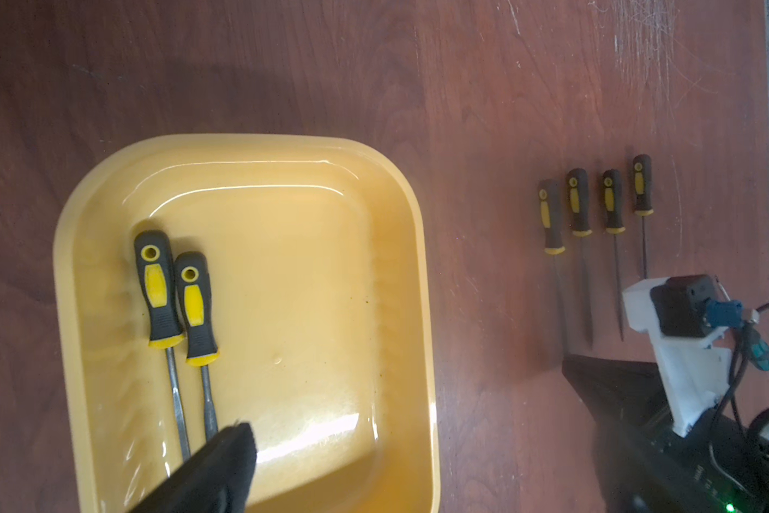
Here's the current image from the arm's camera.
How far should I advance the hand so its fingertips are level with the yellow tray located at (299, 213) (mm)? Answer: 163 mm
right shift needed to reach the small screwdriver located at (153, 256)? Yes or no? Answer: no
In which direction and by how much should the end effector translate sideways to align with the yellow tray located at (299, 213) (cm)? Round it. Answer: left: 9 cm
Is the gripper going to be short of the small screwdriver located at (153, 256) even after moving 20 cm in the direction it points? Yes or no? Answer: no
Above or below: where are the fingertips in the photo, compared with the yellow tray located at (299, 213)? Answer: below
